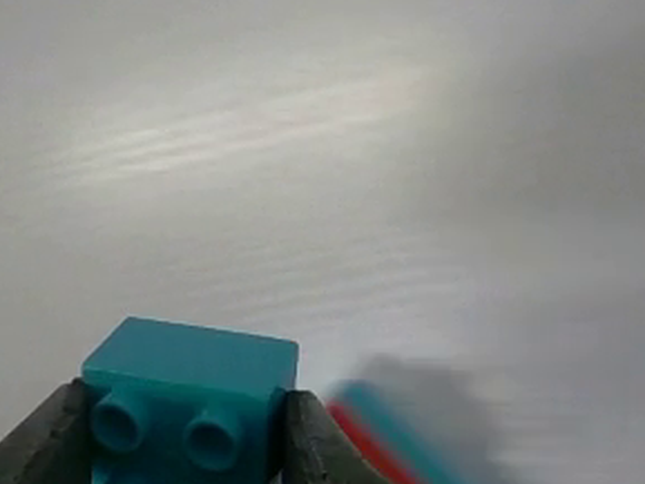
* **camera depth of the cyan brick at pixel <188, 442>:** 5 in
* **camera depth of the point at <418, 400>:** 10 in
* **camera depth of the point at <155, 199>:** 11 in
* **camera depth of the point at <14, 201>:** 12 in
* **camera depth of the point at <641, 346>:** 9 in
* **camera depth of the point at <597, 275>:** 9 in
